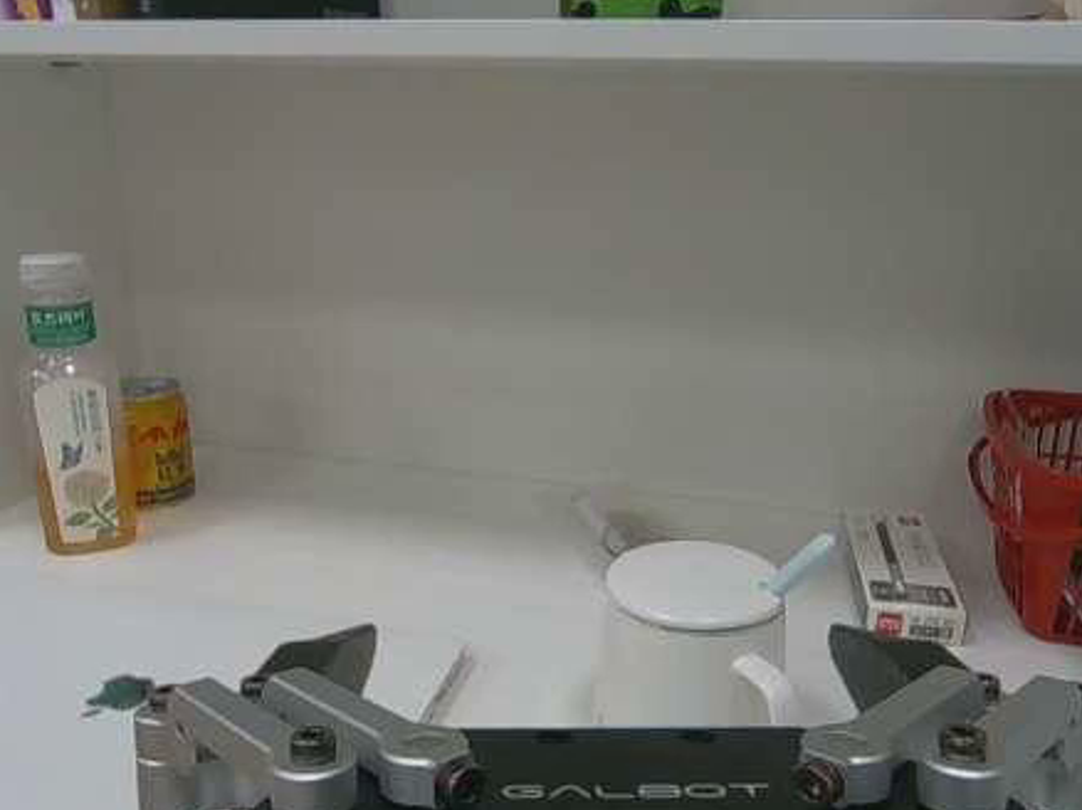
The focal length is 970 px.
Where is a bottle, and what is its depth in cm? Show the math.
Location: (75, 430)
Opposite edges: (50, 254), (94, 549)
Size in the image = √((94 - 50)² + (549 - 254)²) = 298 px
Real size ≈ 20.2 cm
Distance from the camera = focal length × real size / size in the image = 970 × 20.2 / 298 = 65.8 cm
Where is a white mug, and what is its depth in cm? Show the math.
Location: (695, 628)
Opposite edges: (606, 634), (784, 634)
Size in the image = 784 - 606 = 178 px
Real size ≈ 8.0 cm
Distance from the camera = focal length × real size / size in the image = 970 × 8.0 / 178 = 43.6 cm
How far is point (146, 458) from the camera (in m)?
0.73
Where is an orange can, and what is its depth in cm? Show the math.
Location: (151, 401)
Opposite edges: (151, 378), (169, 502)
Size in the image = √((169 - 151)² + (502 - 378)²) = 125 px
Real size ≈ 9.7 cm
Distance from the camera = focal length × real size / size in the image = 970 × 9.7 / 125 = 75.3 cm
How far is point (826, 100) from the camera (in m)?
0.67
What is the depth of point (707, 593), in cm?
43.9
